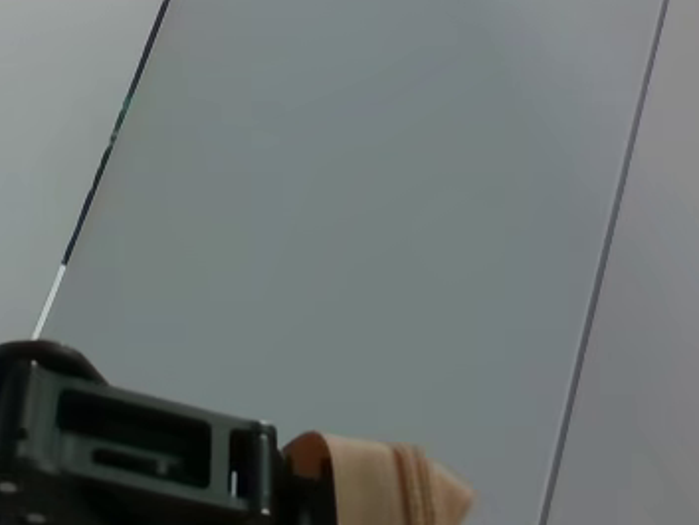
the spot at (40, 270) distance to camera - 0.829 m
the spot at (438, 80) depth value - 0.679 m
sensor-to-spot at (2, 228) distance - 0.805 m
